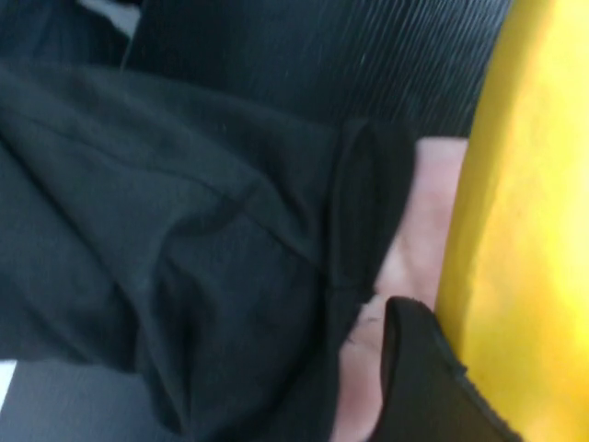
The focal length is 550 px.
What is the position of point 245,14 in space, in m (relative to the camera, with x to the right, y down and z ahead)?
(-0.028, -0.130, 0.339)

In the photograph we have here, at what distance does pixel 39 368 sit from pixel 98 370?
0.192 feet

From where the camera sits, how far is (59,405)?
0.44m

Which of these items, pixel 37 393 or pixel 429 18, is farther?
pixel 37 393

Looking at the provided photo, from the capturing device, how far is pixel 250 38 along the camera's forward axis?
341mm

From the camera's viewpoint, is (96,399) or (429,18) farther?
(96,399)

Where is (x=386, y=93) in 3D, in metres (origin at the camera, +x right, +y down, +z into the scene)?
(0.055, -0.078, 0.321)

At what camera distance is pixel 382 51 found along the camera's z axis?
12.54 inches

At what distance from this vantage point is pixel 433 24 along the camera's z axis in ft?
1.00

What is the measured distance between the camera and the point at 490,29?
11.77 inches

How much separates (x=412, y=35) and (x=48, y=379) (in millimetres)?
367

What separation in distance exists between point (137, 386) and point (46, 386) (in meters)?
0.09

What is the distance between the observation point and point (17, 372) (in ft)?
1.48

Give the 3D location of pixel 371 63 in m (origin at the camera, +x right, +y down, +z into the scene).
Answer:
(0.046, -0.095, 0.322)

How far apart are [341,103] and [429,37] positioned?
6.0 centimetres

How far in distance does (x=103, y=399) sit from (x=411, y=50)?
33.0 centimetres

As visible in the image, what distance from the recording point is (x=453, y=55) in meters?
0.30

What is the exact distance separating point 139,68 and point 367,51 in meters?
0.15

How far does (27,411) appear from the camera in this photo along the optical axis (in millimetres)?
452

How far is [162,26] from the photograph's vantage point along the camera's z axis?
0.36 metres

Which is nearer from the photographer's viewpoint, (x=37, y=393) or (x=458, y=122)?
(x=458, y=122)
